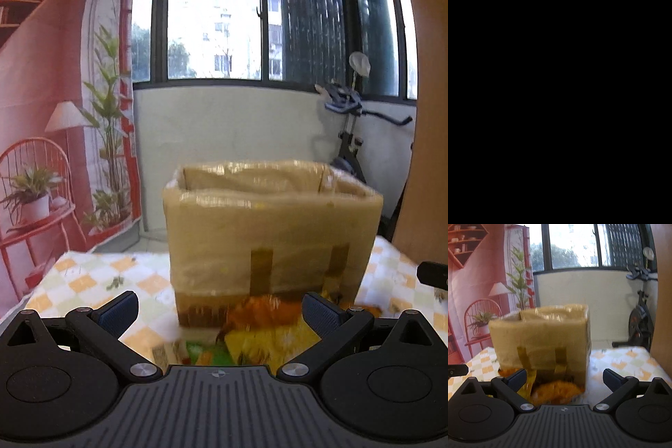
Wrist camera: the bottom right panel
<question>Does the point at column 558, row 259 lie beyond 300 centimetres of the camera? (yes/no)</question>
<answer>No.</answer>
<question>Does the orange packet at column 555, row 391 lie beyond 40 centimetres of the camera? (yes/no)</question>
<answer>No.</answer>
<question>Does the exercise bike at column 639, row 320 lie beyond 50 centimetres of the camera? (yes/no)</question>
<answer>Yes.</answer>
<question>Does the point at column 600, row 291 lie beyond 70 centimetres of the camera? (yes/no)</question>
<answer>Yes.</answer>
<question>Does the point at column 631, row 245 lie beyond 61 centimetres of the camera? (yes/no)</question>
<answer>Yes.</answer>
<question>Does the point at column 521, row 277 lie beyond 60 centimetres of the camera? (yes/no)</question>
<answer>Yes.</answer>
